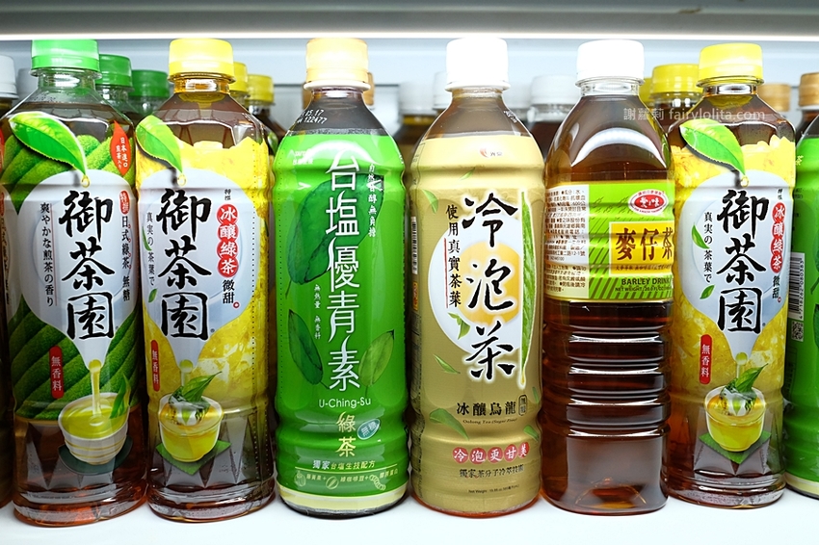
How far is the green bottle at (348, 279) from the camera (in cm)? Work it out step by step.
Edge pixels: (336, 38), (342, 517)
Real span: about 24.2 cm
Span in the image = sqrt((342 - 336)^2 + (517 - 38)^2) = 479 px
Focal length: about 800 px
Depth = focal length * real span / span in the image = 800 * 24.2 / 479 = 40.4 cm
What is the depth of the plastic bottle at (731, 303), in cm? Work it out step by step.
Edge pixels: (731, 43), (731, 508)
Real span: about 24.1 cm
Span in the image = 508 - 43 = 465 px
Depth = focal length * real span / span in the image = 800 * 24.1 / 465 = 41.5 cm
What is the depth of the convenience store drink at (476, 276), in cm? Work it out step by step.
Edge pixels: (476, 38), (476, 514)
Real span: about 24.1 cm
Span in the image = 514 - 38 = 476 px
Depth = focal length * real span / span in the image = 800 * 24.1 / 476 = 40.5 cm
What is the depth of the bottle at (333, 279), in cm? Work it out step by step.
Edge pixels: (336, 38), (342, 517)
Real span: about 24.2 cm
Span in the image = sqrt((342 - 336)^2 + (517 - 38)^2) = 479 px
Depth = focal length * real span / span in the image = 800 * 24.2 / 479 = 40.4 cm
